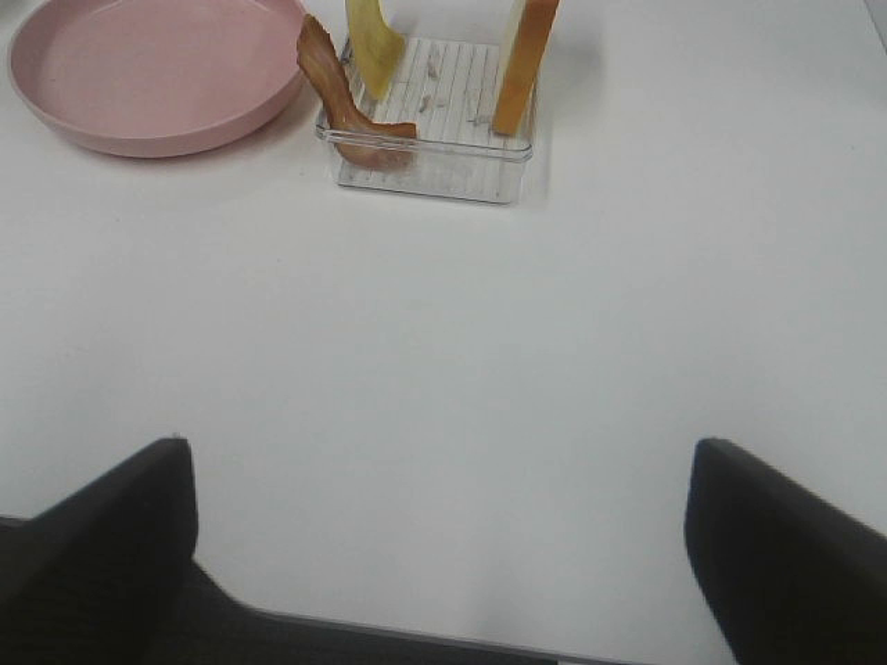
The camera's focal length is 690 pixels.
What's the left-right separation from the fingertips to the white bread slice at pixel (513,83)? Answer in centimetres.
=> 5.2 centimetres to the right
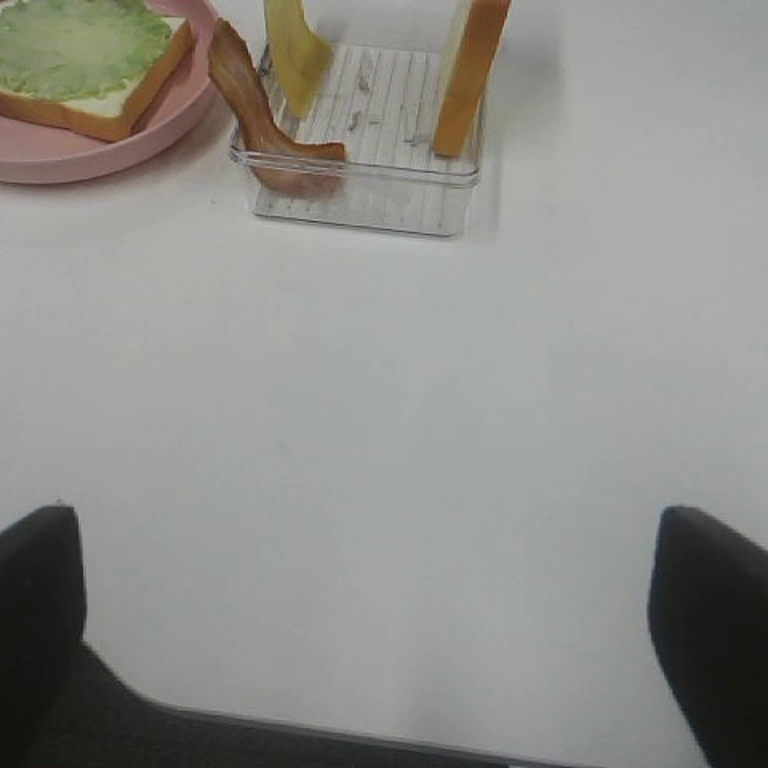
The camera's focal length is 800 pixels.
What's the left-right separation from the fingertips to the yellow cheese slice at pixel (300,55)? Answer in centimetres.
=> 3.4 centimetres to the left
